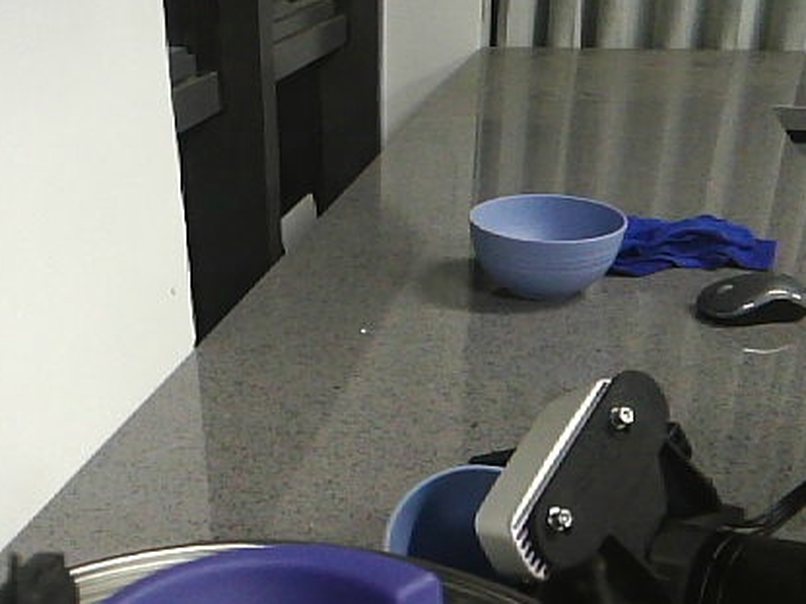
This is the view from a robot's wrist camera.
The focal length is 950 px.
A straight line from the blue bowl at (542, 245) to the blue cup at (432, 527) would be 0.472 metres long.
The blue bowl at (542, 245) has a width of 0.128 metres.
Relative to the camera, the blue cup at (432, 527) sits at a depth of 0.423 metres.
